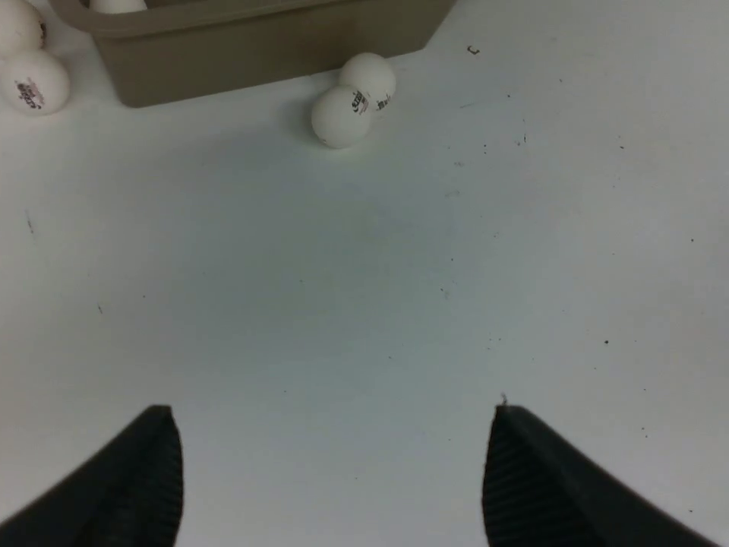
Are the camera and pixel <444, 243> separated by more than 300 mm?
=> Yes
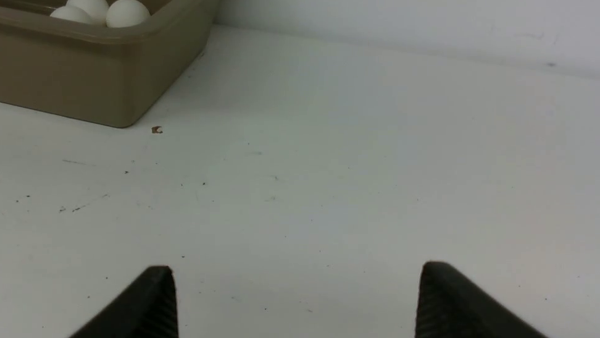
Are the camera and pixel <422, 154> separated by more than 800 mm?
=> No
